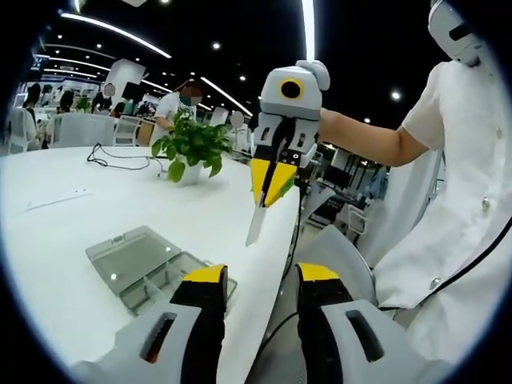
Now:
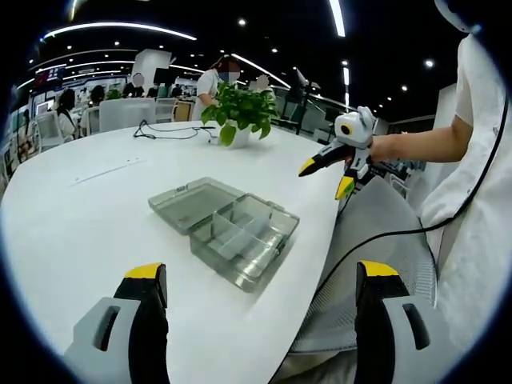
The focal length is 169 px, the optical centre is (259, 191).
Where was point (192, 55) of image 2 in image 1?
[164, 73]
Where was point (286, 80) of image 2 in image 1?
[250, 108]
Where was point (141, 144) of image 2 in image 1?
[92, 171]
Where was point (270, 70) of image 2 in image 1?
[235, 97]
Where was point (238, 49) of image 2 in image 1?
[207, 72]
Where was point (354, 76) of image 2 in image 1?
hidden
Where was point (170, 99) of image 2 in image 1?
[134, 118]
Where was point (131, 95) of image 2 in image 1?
[99, 106]
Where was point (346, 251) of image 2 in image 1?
[288, 314]
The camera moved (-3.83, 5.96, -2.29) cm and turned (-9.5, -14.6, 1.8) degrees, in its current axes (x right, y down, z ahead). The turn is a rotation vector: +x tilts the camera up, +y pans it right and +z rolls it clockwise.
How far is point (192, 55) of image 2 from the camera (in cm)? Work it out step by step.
Match in image 1: (164, 73)
Lens distortion: too large to triangulate
Depth by eye: about 365.9 cm
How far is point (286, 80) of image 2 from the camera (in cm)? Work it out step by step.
Match in image 1: (250, 108)
Lens distortion: too large to triangulate
Depth by eye: about 458.2 cm
